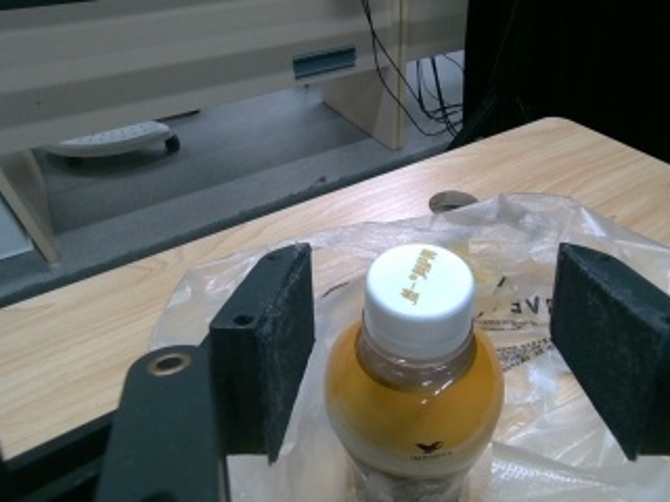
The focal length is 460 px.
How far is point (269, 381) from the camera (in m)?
0.074
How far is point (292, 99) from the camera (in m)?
2.113
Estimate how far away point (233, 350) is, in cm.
7.0
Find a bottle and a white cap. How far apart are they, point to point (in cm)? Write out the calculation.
Bottle: at (413, 371), depth ≈ 12.3 cm
White cap: at (419, 281), depth ≈ 12.0 cm
Offset in the image plane ≈ 2.5 cm
Depth offset = 12.3 - 12.0 = 0.3 cm
Total distance = sqrt(offset in the image plane^2 + depth offset^2) = sqrt(2.5^2 + 0.3^2) = 2.5 cm
